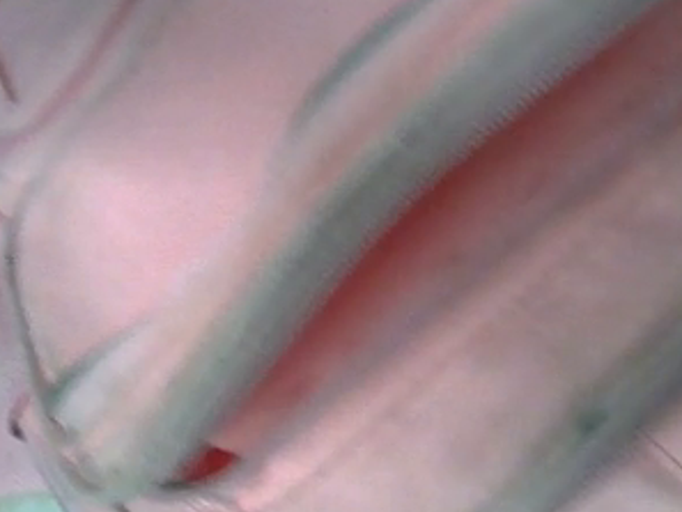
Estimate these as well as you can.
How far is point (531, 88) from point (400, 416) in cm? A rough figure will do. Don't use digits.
Seven centimetres
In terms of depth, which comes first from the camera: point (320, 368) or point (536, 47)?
Point (536, 47)
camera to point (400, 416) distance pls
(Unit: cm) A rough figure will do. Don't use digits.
Nineteen centimetres
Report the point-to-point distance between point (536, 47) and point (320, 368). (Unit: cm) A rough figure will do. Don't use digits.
Eight centimetres
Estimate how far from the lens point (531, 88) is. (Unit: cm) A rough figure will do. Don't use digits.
Eighteen centimetres
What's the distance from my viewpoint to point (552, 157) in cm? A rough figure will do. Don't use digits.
Nineteen centimetres
